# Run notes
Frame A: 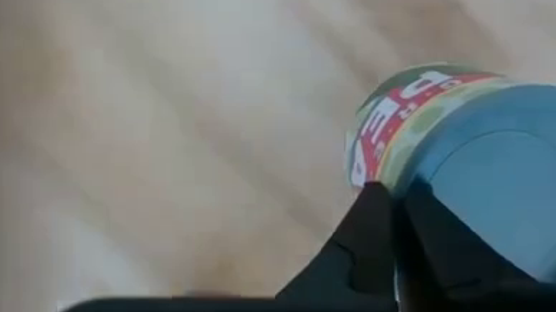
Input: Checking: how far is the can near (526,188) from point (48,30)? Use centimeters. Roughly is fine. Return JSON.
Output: {"value_cm": 21}
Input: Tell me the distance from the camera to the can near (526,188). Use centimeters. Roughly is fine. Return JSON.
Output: {"value_cm": 11}
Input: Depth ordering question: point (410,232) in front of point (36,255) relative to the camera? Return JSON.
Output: {"value": true}
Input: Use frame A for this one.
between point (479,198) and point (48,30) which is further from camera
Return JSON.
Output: {"value": "point (48,30)"}
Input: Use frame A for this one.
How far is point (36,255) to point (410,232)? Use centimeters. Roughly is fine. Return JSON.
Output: {"value_cm": 22}
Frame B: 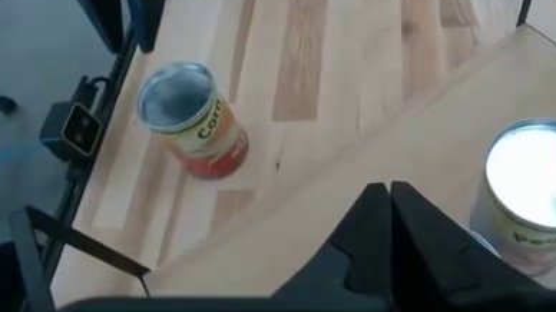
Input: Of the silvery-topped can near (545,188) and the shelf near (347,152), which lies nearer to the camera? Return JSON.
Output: {"value": "silvery-topped can"}
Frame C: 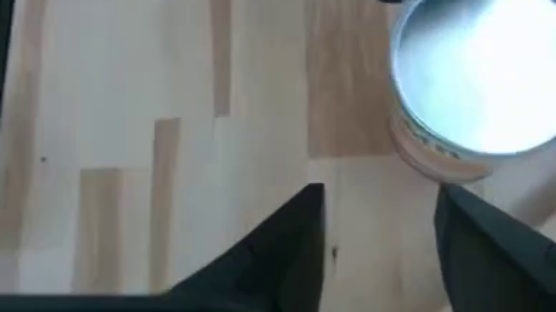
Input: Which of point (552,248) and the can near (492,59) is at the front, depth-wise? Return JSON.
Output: {"value": "point (552,248)"}
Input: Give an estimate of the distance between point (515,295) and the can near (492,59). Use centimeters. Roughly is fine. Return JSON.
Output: {"value_cm": 9}
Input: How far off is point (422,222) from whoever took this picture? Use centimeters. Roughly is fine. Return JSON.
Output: {"value_cm": 23}
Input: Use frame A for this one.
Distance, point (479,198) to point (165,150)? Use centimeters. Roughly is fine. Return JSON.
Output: {"value_cm": 15}
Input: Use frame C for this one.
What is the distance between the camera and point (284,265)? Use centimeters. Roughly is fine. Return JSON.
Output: {"value_cm": 7}
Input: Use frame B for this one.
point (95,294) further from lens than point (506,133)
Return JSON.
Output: {"value": true}
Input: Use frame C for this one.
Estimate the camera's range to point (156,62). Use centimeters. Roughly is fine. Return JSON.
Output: {"value_cm": 28}
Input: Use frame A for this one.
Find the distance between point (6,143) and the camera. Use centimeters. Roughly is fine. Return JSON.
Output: {"value_cm": 23}
